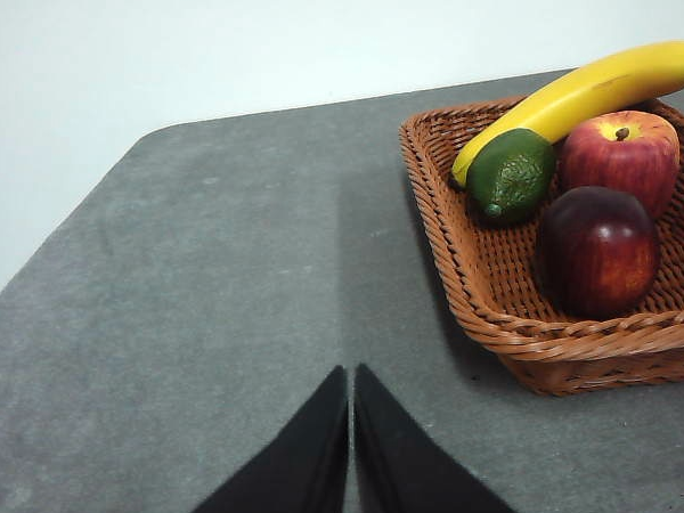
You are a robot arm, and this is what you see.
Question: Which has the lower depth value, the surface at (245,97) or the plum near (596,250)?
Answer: The plum near (596,250)

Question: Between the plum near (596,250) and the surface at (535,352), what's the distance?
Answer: 3.2 inches

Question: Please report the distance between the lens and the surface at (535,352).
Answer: 8.0 inches

